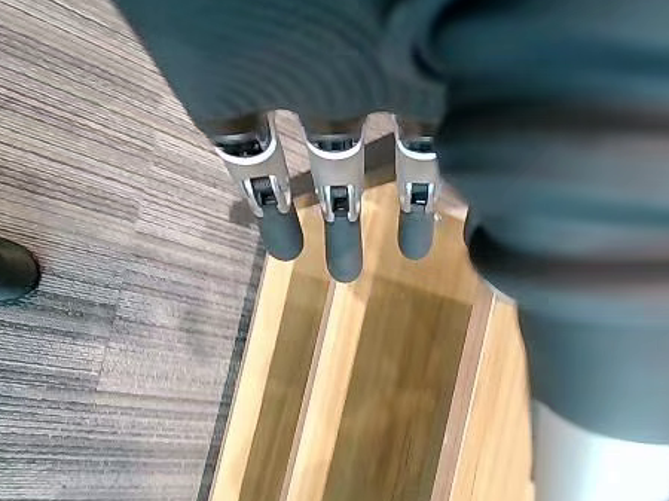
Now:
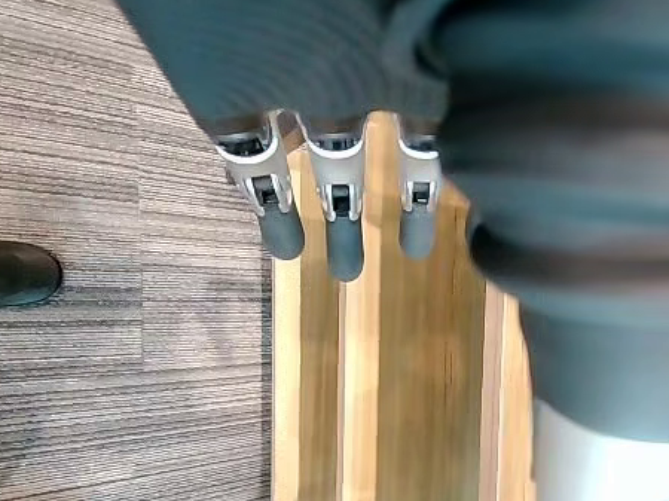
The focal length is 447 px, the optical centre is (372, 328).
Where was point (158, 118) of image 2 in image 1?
[175, 148]
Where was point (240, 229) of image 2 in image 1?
[230, 266]
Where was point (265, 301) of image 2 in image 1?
[239, 340]
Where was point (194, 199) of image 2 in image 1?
[191, 230]
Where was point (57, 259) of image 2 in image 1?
[38, 262]
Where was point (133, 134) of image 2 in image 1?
[146, 158]
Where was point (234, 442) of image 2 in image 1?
[171, 480]
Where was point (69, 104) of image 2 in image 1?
[90, 118]
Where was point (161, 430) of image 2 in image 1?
[98, 455]
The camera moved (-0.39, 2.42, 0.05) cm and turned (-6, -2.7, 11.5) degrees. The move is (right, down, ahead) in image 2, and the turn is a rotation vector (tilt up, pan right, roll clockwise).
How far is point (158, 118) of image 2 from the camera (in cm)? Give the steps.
Same point in image 1: (175, 148)
Lens distortion: small
Corrected for the turn = (175, 148) rotated by (6, 2.7, -11.5) degrees = (154, 139)
Parallax in y = 139 - 118 = 21 px
Pixels from centre = 139 - 328 = -189 px
Depth = (focal length × move down - pixels from centre × move ahead) / parallax = (447 × 2.42 - (-189) × 0.05) / 21 = (1081.74 - (-9.45)) / 21 = 1091.19 / 21 = 52.0 cm
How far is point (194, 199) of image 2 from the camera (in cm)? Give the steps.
Same point in image 1: (191, 230)
Lens distortion: small
Corrected for the turn = (191, 230) rotated by (6, 2.7, -11.5) degrees = (190, 219)
Parallax in y = 219 - 199 = 20 px
Pixels from centre = 219 - 328 = -109 px
Depth = (focal length × move down - pixels from centre × move ahead) / parallax = (447 × 2.42 - (-109) × 0.05) / 20 = (1081.74 - (-5.45)) / 20 = 1087.19 / 20 = 54.4 cm
